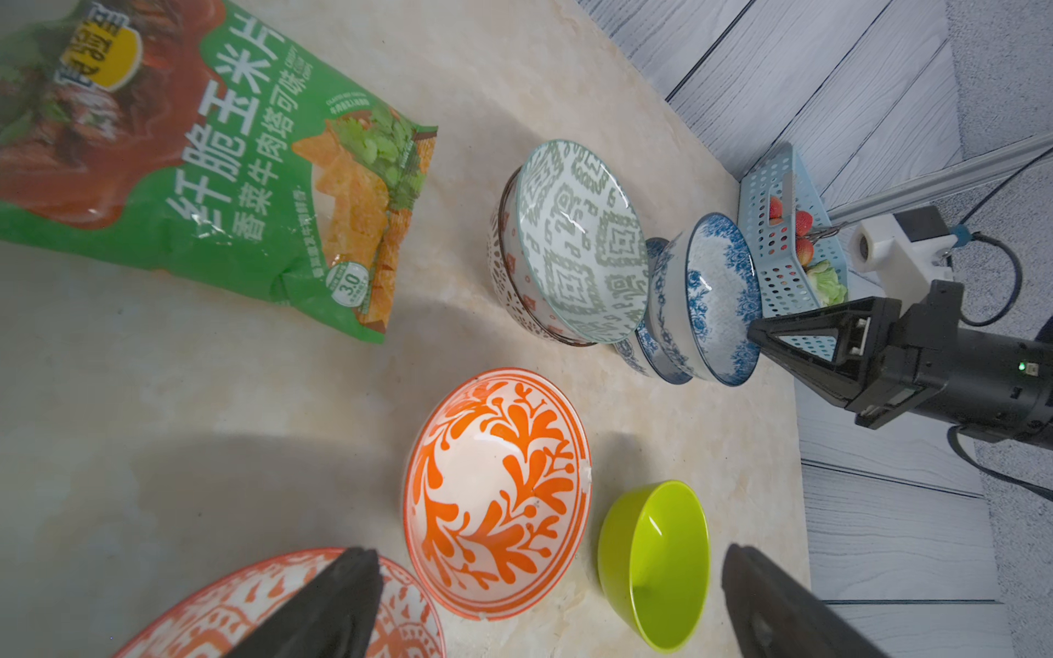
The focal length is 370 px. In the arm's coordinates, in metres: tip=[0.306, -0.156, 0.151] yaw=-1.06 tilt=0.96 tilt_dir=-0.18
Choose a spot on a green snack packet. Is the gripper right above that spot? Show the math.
Green snack packet: at (195, 152)
Spot straight below the gripper: (404, 504)
Offset right in the picture ≈ -0.084 m
Offset up in the picture ≈ 0.125 m
Picture right, in the arm's axes = (cos(yaw), sin(yaw)) = (cos(-1.06), sin(-1.06)) = (0.489, -0.872)
Picture up, in the arm's axes = (-sin(yaw), cos(yaw)) = (0.872, 0.489)
Move = offset right * picture right + offset up * picture up = -0.084 * (0.489, -0.872) + 0.125 * (0.872, 0.489) = (0.068, 0.134) m
Target = tip + move = (0.306, -0.156) + (0.068, 0.134) = (0.374, -0.022) m
Distance to move = sqrt(0.068^2 + 0.134^2) = 0.150 m
Lined up (within 0.02 m)? 0.150 >= 0.02, so no
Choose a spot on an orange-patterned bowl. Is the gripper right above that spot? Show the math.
Orange-patterned bowl: at (499, 476)
Spot straight below the gripper: (404, 504)
Offset right in the picture ≈ 0.075 m
Offset up in the picture ≈ 0.001 m
Picture right, in the arm's axes = (cos(yaw), sin(yaw)) = (cos(-1.06), sin(-1.06)) = (0.489, -0.872)
Picture up, in the arm's axes = (-sin(yaw), cos(yaw)) = (0.872, 0.489)
Move = offset right * picture right + offset up * picture up = 0.075 * (0.489, -0.872) + 0.001 * (0.872, 0.489) = (0.038, -0.065) m
Target = tip + move = (0.306, -0.156) + (0.038, -0.065) = (0.344, -0.221) m
Distance to move = sqrt(0.038^2 + (-0.065)^2) = 0.075 m
Lined up (within 0.02 m)? 0.075 >= 0.02, so no
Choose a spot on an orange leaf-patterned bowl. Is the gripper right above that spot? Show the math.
Orange leaf-patterned bowl: at (173, 634)
Spot straight below the gripper: (404, 504)
Offset right in the picture ≈ -0.068 m
Offset up in the picture ≈ -0.029 m
Picture right, in the arm's axes = (cos(yaw), sin(yaw)) = (cos(-1.06), sin(-1.06)) = (0.489, -0.872)
Picture up, in the arm's axes = (-sin(yaw), cos(yaw)) = (0.872, 0.489)
Move = offset right * picture right + offset up * picture up = -0.068 * (0.489, -0.872) + (-0.029) * (0.872, 0.489) = (-0.059, 0.045) m
Target = tip + move = (0.306, -0.156) + (-0.059, 0.045) = (0.247, -0.111) m
Distance to move = sqrt((-0.059)^2 + 0.045^2) = 0.074 m
Lined up (within 0.02 m)? 0.074 >= 0.02, so no
